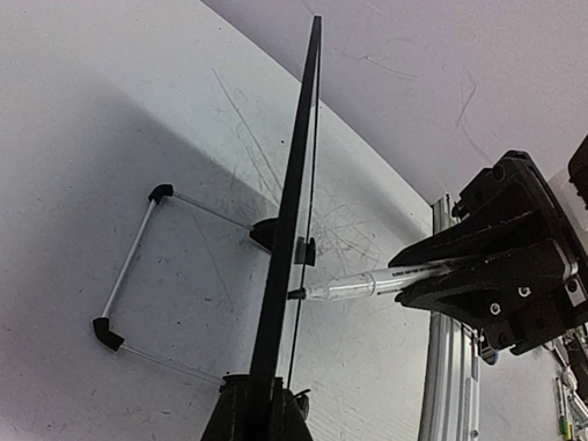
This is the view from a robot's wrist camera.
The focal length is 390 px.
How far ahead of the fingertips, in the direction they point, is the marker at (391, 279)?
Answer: 5.9 centimetres.
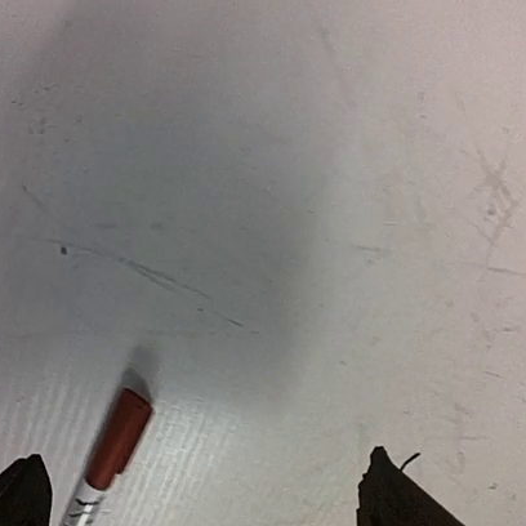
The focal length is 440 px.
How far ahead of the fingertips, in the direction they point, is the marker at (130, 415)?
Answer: 5.0 centimetres.
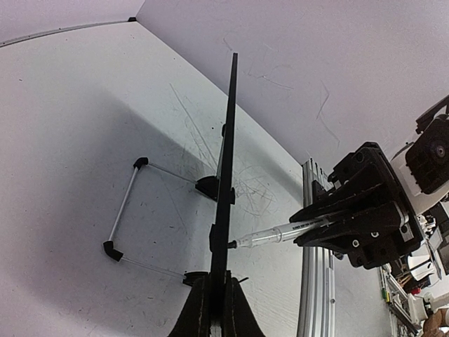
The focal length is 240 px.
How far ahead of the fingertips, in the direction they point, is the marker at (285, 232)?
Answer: 4.4 centimetres.
